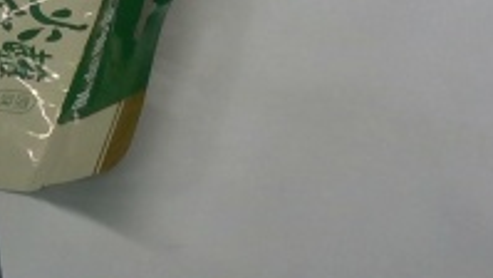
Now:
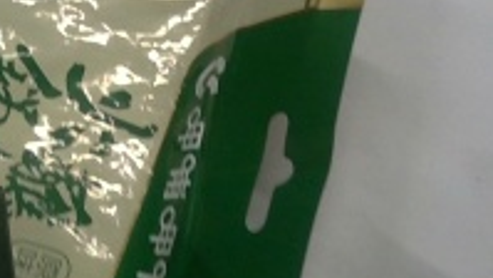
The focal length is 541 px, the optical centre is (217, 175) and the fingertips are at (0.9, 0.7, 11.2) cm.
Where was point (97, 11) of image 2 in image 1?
out of view
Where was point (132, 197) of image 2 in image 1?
[73, 59]
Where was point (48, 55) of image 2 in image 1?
out of view
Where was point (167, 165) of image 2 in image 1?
[93, 39]
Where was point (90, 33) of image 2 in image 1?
out of view
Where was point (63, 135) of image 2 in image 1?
[28, 33]
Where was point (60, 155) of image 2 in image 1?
[26, 43]
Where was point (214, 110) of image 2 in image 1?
[119, 0]
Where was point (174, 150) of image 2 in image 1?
[97, 30]
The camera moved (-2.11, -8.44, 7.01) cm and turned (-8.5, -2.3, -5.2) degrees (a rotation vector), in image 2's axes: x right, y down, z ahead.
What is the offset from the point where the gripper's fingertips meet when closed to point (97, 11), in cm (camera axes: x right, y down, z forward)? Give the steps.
In image 1: out of view, so can't triangulate
Depth ≈ 15.4 cm
Right of the camera = (x − centre x) × depth ÷ focal length = (97 − 217) × 15.4 ÷ 541 = -3.4 cm
Down from the camera = (y − centre y) × depth ÷ focal length = (11 − 175) × 15.4 ÷ 541 = -4.7 cm
Offset = (right, down, depth) − fingertips = (-3.4, -4.7, 15.4) − (0.9, 0.7, 11.2) = (-4.3, -5.4, 4.2) cm
Would closing now pinch that exact spot? no
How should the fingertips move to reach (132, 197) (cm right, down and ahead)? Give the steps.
In image 1: (73, 59)
Lens distortion: small
With the camera's turn undone = (73, 59) rotated by (8.5, 2.3, 5.2) degrees = (105, -39)
Parallax in y = -39 − 197 = -236 px
Pixels from centre = -39 − 175 = -214 px
Depth = (focal length × move down − pixels from centre × move ahead) ÷ parallax = (541 × (-8.44) − (-214) × 7.01) ÷ (-236) = (-4566.04 − (-1500.14)) ÷ (-236) = -3065.9 ÷ (-236) = 13.0 cm
Right of the camera = (x − centre x) × depth ÷ focal length = (132 − 217) × 13.0 ÷ 541 = -2.0 cm
Down from the camera = (y − centre y) × depth ÷ focal length = (197 − 175) × 13.0 ÷ 541 = 0.5 cm
Offset = (right, down, depth) − fingertips = (-2.0, 0.5, 13.0) − (0.9, 0.7, 11.2) = (-2.9, -0.2, 1.8) cm
Would closing now pinch that exact spot? no
